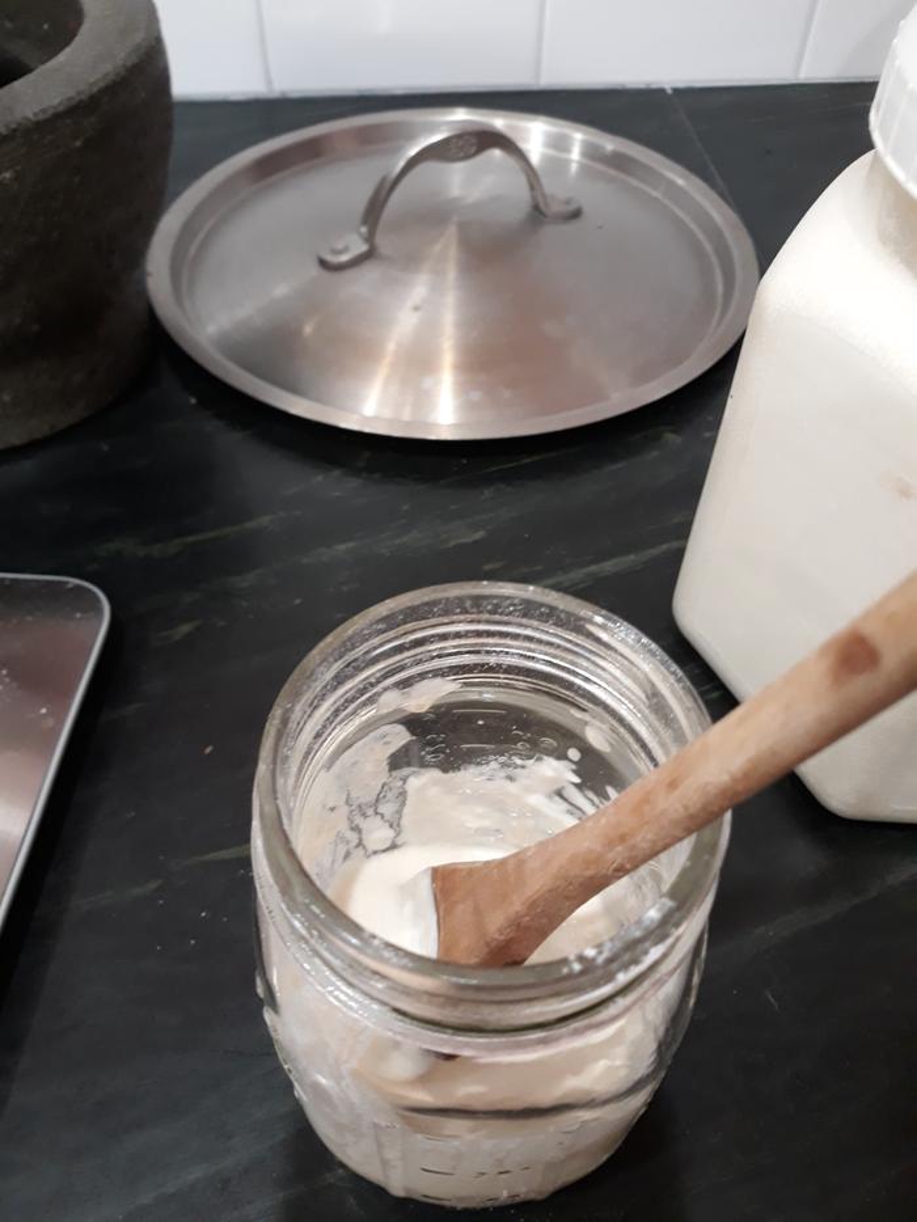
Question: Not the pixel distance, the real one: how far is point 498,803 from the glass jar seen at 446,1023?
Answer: 85 mm

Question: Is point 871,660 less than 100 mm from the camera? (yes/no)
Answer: No

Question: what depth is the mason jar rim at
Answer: 346 mm

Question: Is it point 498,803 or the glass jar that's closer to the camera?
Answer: The glass jar

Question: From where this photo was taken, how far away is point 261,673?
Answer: 469 mm

